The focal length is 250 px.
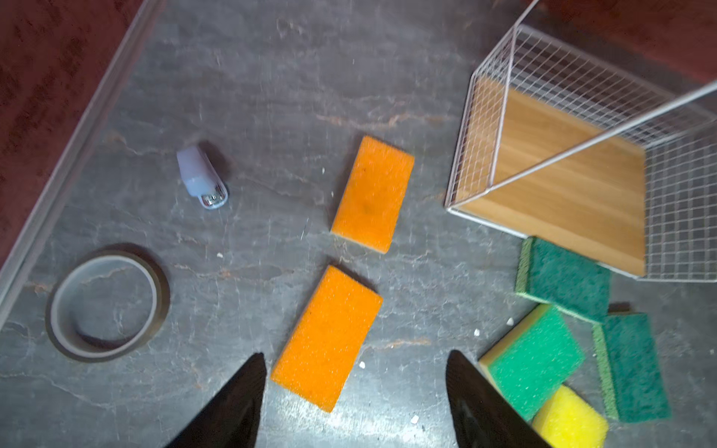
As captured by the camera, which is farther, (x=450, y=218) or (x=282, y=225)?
(x=450, y=218)

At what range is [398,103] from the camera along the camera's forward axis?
13.32 inches

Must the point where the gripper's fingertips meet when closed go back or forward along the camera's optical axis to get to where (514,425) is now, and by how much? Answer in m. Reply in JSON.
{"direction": "back", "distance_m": 0.032}

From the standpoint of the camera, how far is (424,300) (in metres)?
0.300

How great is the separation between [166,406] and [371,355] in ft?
0.663

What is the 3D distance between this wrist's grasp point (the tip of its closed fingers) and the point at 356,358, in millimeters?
203

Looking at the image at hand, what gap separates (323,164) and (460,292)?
0.223 m

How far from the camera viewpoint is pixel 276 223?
0.934 ft

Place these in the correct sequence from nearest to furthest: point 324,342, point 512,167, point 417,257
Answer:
point 324,342
point 417,257
point 512,167

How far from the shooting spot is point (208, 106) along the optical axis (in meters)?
0.294

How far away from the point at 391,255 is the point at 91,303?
11.89 inches

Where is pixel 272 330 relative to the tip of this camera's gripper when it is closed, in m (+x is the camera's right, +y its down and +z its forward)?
(-0.086, 0.056, 0.172)

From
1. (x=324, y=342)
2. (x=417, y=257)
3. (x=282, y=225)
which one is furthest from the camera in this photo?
(x=417, y=257)

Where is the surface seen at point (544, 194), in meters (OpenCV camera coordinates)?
(0.253, -0.035, 0.338)

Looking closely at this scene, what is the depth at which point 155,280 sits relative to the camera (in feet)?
0.796

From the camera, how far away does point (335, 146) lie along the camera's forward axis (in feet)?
1.026

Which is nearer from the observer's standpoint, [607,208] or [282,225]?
[282,225]

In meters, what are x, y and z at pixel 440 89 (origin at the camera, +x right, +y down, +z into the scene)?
(0.119, -0.174, 0.354)

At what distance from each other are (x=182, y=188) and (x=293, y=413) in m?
0.251

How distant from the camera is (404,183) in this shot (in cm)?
29.9

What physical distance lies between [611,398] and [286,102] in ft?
1.743

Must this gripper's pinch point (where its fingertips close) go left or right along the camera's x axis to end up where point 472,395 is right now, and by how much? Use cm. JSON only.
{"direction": "right", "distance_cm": 3.5}

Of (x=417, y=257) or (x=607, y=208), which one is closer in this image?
(x=417, y=257)

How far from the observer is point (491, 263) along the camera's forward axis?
32.4 centimetres

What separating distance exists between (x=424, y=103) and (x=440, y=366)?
31.2 centimetres

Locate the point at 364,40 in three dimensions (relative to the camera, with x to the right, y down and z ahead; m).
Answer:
(0.013, -0.233, 0.346)

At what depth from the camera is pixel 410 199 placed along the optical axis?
318mm
